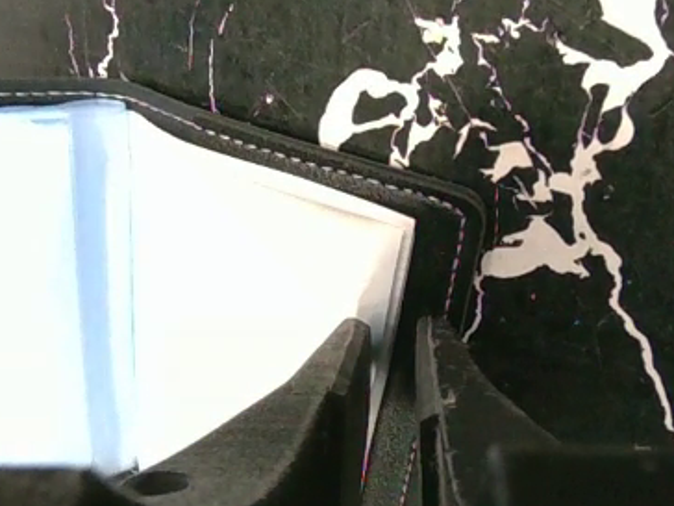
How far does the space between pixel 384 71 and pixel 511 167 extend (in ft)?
0.089

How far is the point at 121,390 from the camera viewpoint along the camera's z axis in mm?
186

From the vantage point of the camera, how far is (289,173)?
0.151 meters

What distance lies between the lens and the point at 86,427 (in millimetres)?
186

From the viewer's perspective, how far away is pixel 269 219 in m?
0.156

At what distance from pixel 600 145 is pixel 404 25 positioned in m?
0.038

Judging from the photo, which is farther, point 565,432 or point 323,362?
point 565,432

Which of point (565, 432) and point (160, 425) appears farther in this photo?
point (160, 425)

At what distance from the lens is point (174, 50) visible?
155mm

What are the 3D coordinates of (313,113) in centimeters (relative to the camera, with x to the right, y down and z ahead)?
(-0.4, -2.5, 14.6)

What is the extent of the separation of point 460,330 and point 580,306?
0.080 ft

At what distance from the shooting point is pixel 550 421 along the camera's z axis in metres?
0.150

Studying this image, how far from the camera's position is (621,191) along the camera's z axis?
0.125 metres

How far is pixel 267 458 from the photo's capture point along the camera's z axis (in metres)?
0.084

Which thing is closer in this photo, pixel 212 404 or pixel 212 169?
pixel 212 169

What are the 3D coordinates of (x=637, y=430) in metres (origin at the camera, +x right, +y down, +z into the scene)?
(0.055, 0.032, 0.141)

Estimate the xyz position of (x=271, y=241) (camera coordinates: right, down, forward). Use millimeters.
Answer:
(-12, -2, 157)

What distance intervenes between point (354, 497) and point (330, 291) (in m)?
0.043

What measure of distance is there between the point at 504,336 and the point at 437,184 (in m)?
0.031

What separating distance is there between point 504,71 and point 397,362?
0.198 feet

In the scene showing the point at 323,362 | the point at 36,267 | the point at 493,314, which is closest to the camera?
the point at 323,362

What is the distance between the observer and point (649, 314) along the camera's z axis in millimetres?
131

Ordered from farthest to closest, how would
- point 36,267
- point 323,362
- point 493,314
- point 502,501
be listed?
point 36,267
point 493,314
point 323,362
point 502,501
